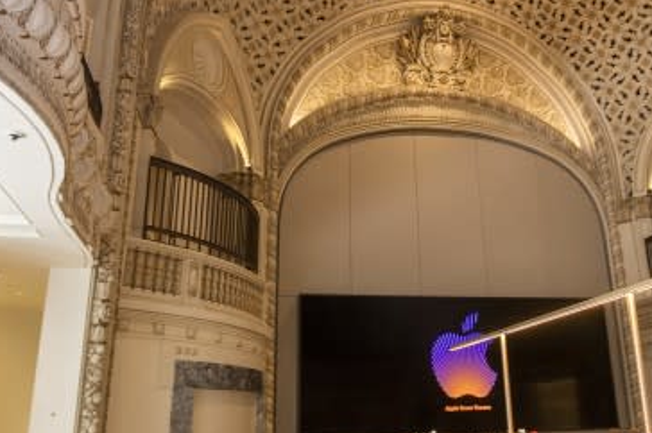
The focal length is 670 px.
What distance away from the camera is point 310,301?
35.4ft

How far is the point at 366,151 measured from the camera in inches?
483

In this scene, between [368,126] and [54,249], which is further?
[368,126]

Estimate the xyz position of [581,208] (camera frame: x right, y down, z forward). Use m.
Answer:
(4.94, -0.18, 12.68)

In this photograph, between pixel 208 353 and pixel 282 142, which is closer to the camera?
pixel 208 353

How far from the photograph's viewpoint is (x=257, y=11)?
1011 centimetres

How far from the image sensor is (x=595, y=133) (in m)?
12.0

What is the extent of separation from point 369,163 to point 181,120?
4.02 m

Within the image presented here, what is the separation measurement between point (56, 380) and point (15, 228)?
140cm

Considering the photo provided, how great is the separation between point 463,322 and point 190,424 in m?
5.50

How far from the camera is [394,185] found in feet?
40.0

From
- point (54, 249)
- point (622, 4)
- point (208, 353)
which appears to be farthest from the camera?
point (622, 4)

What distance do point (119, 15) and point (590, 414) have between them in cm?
974

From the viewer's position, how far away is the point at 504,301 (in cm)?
1165

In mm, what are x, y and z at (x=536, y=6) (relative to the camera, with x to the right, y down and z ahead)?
(3731, -3727, 11415)

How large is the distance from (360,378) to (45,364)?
582 centimetres

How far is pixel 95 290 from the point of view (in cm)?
599

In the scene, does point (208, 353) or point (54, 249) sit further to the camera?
point (208, 353)

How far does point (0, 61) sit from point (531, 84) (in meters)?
10.9

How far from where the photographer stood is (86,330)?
590cm

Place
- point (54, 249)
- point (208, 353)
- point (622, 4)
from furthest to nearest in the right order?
point (622, 4), point (208, 353), point (54, 249)

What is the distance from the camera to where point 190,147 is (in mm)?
9477

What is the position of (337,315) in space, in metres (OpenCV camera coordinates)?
(0.22, 1.54, 10.81)
